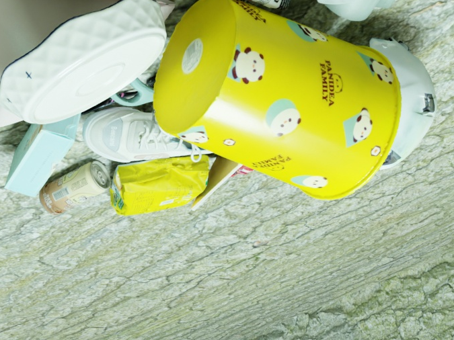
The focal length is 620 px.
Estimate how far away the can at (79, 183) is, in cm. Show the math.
Endpoints: (42, 204), (108, 170)
Physical span ~ 13.1 cm
Apparent span = sqrt((108 - 42)**2 + (204 - 170)**2) = 74 px
Depth = focal length * physical span / apparent span = 620 * 13.1 / 74 = 109.8 cm
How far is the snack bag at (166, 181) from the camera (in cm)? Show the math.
Endpoints: (109, 191), (208, 175)
Physical span ~ 18.0 cm
Apparent span = sqrt((208 - 109)**2 + (191 - 175)**2) = 100 px
Depth = focal length * physical span / apparent span = 620 * 18.0 / 100 = 111.6 cm
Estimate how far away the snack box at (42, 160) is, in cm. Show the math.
Endpoints: (79, 114), (25, 195)
Physical span ~ 14.5 cm
Apparent span = sqrt((79 - 25)**2 + (195 - 114)**2) = 97 px
Depth = focal length * physical span / apparent span = 620 * 14.5 / 97 = 92.7 cm
